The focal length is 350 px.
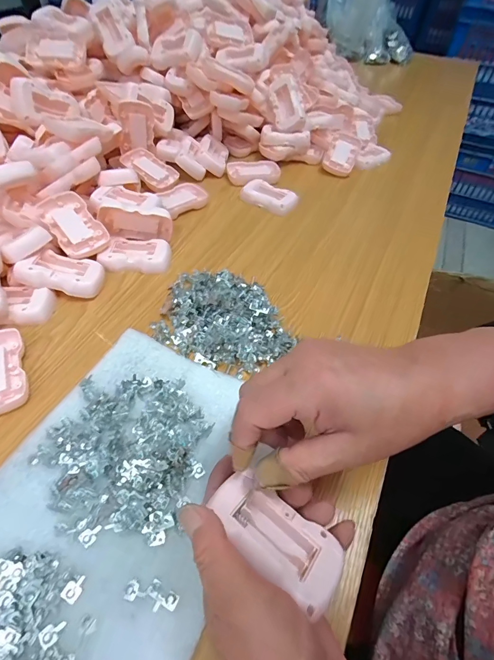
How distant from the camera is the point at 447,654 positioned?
0.246 metres

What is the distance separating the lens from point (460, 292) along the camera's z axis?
94.7 cm

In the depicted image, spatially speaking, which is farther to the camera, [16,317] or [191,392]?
[16,317]

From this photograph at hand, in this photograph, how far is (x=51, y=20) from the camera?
57.0cm

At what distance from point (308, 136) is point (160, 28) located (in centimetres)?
32.9

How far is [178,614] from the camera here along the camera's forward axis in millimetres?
216

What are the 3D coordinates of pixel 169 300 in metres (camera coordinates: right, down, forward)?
(-0.088, -0.034, 0.393)

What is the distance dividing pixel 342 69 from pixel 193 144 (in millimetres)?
447

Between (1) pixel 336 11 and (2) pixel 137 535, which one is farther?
(1) pixel 336 11

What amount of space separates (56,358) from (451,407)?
1.113 feet

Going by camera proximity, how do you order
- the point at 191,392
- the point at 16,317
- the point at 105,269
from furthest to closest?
the point at 105,269
the point at 16,317
the point at 191,392

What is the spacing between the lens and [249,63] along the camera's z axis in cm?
59.0

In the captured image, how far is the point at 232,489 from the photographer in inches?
8.74

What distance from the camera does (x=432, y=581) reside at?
0.292 meters

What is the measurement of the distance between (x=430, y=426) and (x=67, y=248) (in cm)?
41.5

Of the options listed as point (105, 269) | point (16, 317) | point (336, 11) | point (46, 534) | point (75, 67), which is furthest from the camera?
point (336, 11)

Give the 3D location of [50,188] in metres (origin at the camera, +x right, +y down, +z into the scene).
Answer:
(-0.245, -0.176, 0.432)

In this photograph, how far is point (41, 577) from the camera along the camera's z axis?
0.223m

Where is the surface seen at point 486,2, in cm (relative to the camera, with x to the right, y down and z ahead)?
(72.4, -98.8, 104.8)

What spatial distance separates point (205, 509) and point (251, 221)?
411 mm

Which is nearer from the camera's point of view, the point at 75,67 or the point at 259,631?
the point at 259,631

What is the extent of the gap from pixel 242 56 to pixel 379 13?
652 mm

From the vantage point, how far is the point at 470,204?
1788mm
